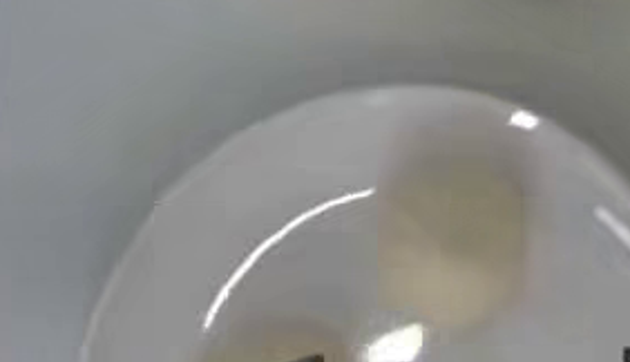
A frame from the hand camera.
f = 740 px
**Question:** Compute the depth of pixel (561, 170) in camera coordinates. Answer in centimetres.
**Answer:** Looks like 36.2 centimetres.

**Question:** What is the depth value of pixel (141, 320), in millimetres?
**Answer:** It's roughly 361 millimetres from the lens.

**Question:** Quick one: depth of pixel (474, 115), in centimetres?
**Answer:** The depth is 35.7 centimetres.

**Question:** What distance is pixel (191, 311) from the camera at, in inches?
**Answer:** Pixel (191, 311) sits about 14.5 inches away.

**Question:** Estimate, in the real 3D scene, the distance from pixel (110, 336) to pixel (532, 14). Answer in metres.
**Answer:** My estimate is 0.266 metres.

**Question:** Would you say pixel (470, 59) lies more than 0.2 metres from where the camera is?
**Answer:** Yes

